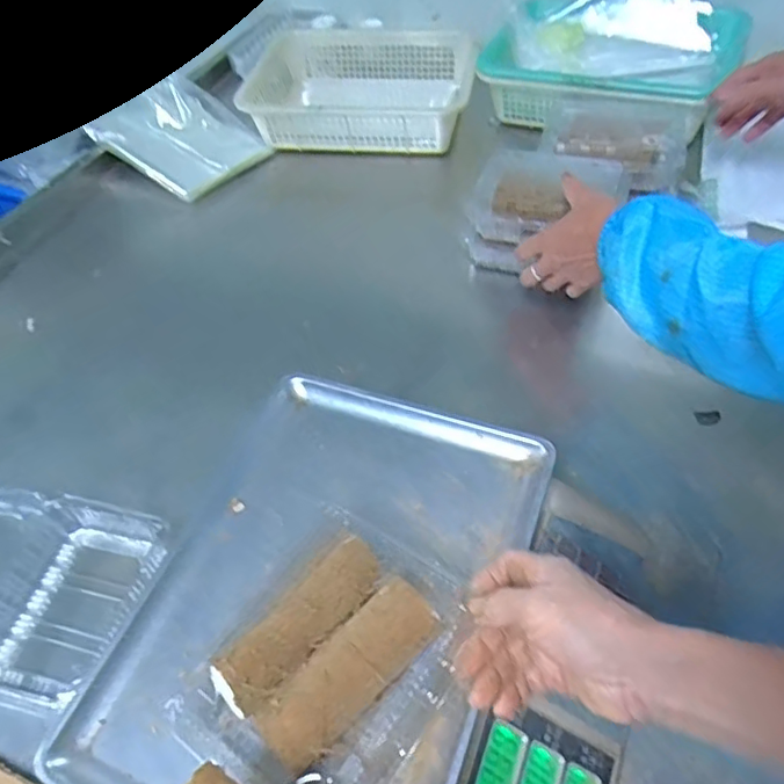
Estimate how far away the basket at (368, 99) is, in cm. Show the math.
Edge pixels: (237, 90), (469, 97)
Real size ≈ 37.8 cm
Size in pixels = √((469 − 237)² + (97 − 90)²) = 232 px
Focal length ≈ 650 px
Depth = focal length × real size / size in pixels = 650 × 37.8 / 232 = 105.9 cm
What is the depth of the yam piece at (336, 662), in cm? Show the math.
Edge pixels: (421, 594), (271, 752)
Real size ≈ 13.5 cm
Size in pixels = √((421 − 271)² + (752 − 594)²) = 218 px
Depth = focal length × real size / size in pixels = 650 × 13.5 / 218 = 40.3 cm
